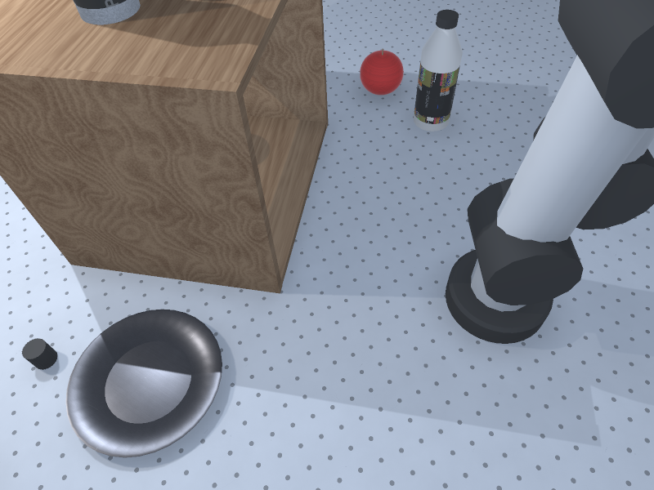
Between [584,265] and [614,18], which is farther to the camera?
[584,265]

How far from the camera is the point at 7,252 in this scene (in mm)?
687

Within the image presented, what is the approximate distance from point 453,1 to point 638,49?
2.933 ft

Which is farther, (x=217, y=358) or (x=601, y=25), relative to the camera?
(x=217, y=358)

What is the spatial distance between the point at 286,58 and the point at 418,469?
1.910 ft

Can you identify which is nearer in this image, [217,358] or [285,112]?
[217,358]

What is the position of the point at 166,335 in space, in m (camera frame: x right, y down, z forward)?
(-0.194, 0.109, 0.589)

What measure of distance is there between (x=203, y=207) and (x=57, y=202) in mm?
181

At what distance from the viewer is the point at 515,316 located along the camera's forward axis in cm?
55.5

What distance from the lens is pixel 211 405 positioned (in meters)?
0.54

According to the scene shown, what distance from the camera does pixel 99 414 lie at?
532 millimetres

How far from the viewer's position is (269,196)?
28.20 inches

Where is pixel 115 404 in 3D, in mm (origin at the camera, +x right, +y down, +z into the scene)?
(-235, 178, 543)

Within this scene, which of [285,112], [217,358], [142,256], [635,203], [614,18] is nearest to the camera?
[614,18]

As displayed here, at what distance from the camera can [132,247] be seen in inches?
23.80

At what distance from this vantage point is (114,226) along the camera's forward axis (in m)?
0.57

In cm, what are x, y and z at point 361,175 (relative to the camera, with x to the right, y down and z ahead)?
(5.4, -10.6, 75.1)

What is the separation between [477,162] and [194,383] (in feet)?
1.72

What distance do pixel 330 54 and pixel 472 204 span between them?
1.848 feet

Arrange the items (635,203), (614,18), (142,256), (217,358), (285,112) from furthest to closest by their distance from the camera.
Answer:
(285,112) → (142,256) → (217,358) → (635,203) → (614,18)

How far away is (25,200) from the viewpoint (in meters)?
0.56

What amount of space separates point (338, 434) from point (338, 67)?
68.2 cm

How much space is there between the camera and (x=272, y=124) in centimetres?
81.7
